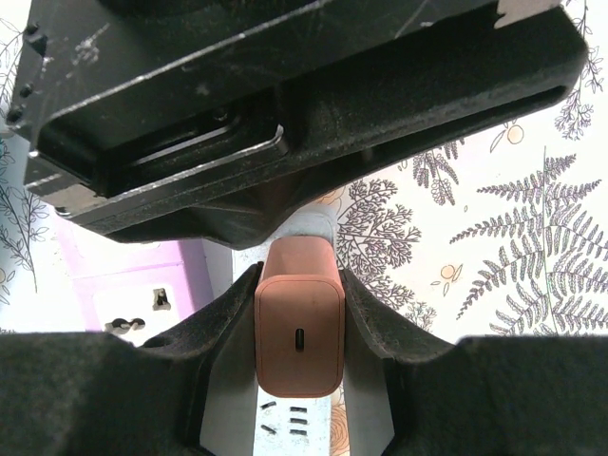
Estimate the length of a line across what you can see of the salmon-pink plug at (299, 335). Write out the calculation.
Physical span ≈ 5.8 cm
Edges: (299, 236), (299, 397)
Span in pixels = 397 - 236 = 161 px
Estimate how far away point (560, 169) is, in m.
0.181
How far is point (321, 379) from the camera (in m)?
0.113
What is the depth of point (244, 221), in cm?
12.6
